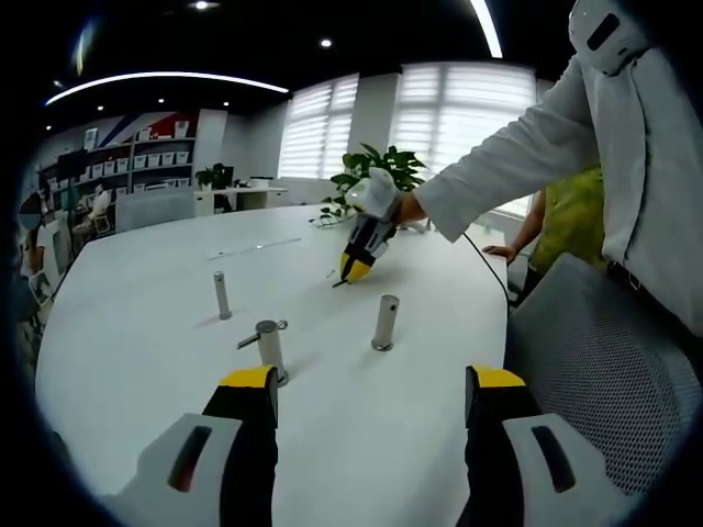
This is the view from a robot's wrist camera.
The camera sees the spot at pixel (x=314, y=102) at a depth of 10.4 ft.
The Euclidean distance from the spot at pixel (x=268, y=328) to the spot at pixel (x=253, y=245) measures 1.5 ft.
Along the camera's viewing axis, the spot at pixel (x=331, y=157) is 10.4 ft out.
